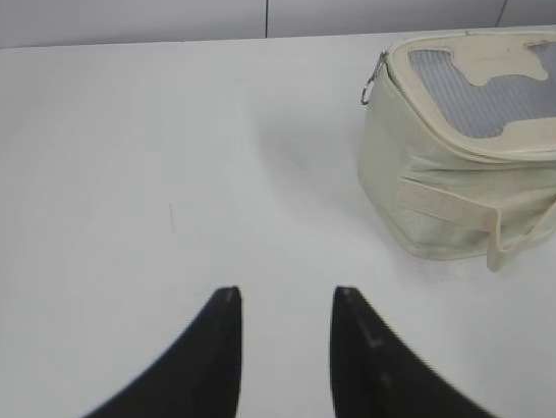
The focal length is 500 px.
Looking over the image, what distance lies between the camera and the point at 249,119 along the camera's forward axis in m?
0.588

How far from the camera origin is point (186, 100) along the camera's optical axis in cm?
61.0

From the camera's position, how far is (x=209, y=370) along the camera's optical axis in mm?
83

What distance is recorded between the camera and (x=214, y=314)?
0.102 meters

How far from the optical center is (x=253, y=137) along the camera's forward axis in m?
0.565

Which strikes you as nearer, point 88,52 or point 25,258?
point 25,258

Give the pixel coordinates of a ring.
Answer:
[369,90]

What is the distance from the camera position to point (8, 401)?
369mm

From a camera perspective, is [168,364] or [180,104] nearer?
[168,364]

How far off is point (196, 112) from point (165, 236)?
189 millimetres

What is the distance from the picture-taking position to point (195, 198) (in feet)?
1.644

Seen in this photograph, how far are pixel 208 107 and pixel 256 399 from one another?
0.354 meters

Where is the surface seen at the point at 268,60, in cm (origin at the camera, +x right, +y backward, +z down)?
(-1.3, -67.3, -20.2)

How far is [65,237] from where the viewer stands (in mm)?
467

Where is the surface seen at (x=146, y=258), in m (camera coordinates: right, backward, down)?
(-0.118, -0.452, 0.044)

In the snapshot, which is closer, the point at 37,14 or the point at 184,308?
the point at 184,308

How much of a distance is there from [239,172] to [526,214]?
0.271 meters

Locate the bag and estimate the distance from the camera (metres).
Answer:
(458, 202), 0.391 metres

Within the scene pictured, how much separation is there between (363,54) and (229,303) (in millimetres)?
634
